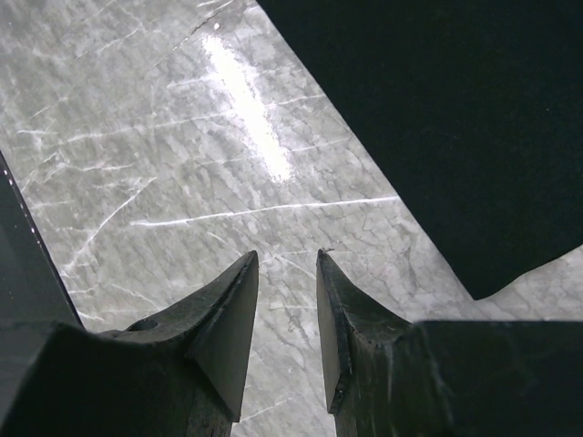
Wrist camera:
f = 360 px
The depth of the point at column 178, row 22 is 10.7 inches.
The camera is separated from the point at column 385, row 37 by 8.8 inches.
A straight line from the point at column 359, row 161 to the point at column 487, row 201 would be 3.3 inches long.
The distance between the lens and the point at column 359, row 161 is 9.5 inches.
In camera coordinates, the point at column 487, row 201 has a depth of 8.5 inches.
